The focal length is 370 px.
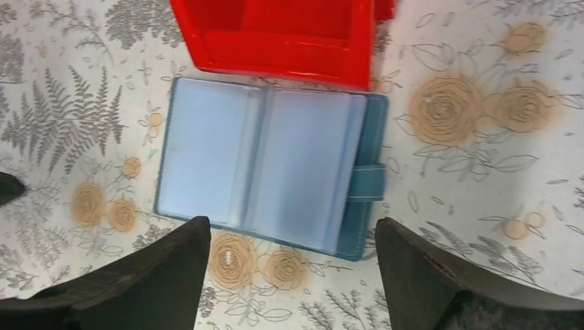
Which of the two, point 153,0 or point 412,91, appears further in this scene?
point 153,0

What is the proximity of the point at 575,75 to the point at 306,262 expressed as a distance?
18.6 cm

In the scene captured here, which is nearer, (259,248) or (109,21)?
(259,248)

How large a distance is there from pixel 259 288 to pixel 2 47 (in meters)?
0.361

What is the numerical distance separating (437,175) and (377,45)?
3.56 inches

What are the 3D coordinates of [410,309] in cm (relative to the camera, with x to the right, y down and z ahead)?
(3.4, 4.2, 10.6)

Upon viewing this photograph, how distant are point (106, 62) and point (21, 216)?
16.7cm

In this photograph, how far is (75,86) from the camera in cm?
33.4

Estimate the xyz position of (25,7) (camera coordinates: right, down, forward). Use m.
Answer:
(-0.263, -0.155, 0.370)

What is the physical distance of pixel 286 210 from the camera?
23.1 cm

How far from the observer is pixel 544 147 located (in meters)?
0.199

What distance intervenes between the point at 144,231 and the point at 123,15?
0.603ft

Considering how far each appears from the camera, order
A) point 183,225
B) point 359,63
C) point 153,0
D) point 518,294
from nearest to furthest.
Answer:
point 518,294 → point 183,225 → point 359,63 → point 153,0

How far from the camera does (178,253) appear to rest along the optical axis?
4.32 inches

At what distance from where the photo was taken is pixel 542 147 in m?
0.200

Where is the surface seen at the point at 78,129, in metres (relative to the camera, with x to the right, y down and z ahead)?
(-0.188, -0.032, 0.327)

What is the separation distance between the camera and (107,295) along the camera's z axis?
71mm

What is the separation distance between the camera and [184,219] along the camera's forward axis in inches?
10.61

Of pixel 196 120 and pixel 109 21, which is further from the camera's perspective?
pixel 109 21

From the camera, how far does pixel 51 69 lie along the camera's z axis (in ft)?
1.140

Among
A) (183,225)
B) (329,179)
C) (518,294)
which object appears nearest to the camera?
(518,294)

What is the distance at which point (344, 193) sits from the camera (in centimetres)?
22.4

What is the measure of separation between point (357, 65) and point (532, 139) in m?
0.105
